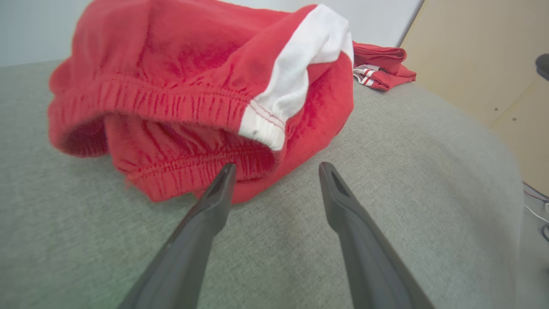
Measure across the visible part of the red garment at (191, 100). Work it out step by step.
Physical size: about 17.7 cm
Endpoints: (54, 98), (352, 103)
Apparent size = sqrt((352 - 54)^2 + (103 - 98)^2) = 298 px
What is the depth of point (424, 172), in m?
0.217
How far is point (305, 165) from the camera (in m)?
0.165
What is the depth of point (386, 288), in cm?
5.5
